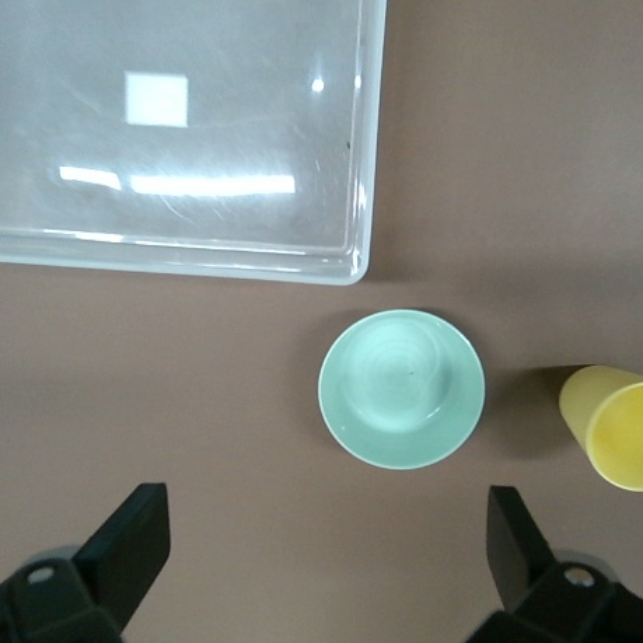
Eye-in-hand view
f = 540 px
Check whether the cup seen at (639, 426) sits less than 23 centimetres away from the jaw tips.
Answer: No
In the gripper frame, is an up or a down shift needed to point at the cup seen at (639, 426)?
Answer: Down
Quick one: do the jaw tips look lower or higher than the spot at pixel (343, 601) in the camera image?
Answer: Higher
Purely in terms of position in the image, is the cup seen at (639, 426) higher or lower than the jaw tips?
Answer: Higher
